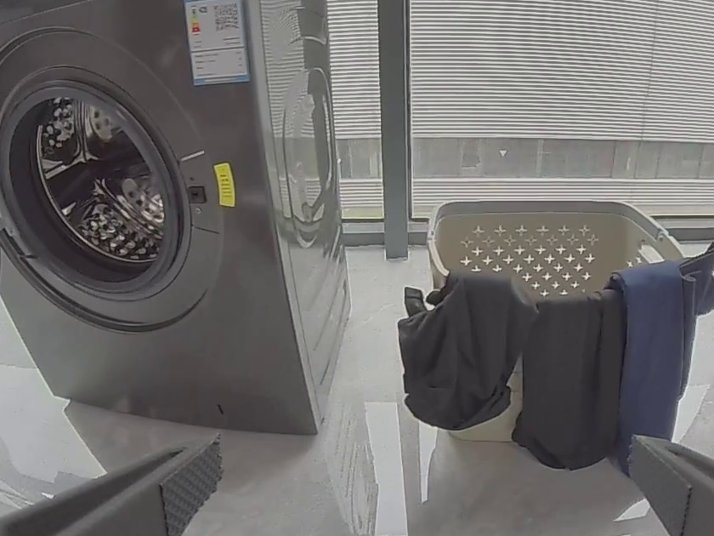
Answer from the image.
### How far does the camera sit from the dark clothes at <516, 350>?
It's roughly 21.8 inches from the lens.

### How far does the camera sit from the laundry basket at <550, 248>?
It's roughly 31.5 inches from the lens.

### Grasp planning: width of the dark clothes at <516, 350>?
6.4 inches or so.

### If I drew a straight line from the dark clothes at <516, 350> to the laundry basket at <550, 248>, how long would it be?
approx 11.7 inches

